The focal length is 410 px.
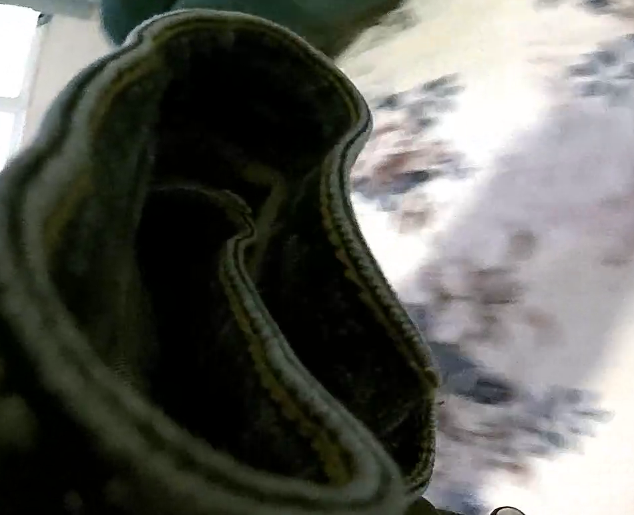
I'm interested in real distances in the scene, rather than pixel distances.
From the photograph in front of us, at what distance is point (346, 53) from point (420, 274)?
404mm

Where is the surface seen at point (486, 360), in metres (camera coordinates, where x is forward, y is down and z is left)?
(0.389, 0.100, -0.180)

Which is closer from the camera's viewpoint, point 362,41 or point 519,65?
point 519,65

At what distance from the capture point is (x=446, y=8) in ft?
1.578

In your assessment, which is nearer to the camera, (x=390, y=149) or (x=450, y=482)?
(x=450, y=482)

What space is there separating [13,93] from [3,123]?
15.5 cm

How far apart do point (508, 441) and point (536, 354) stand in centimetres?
8.9

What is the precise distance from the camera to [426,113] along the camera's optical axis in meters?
0.501

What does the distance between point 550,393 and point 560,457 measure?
6.2cm

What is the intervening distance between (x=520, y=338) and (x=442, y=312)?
0.336ft

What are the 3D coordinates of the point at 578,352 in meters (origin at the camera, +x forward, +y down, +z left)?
(0.314, 0.077, -0.248)

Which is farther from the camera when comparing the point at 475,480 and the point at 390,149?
the point at 390,149

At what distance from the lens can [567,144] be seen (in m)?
0.352

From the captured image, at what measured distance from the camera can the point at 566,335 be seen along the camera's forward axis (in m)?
0.329

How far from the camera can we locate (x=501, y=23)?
413 millimetres

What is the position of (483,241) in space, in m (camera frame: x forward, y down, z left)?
(0.422, -0.021, -0.184)

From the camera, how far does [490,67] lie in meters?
0.428

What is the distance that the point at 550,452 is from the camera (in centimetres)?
30.6

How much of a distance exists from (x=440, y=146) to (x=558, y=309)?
0.243m

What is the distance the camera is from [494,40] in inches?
16.66

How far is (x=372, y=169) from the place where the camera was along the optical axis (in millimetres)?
566
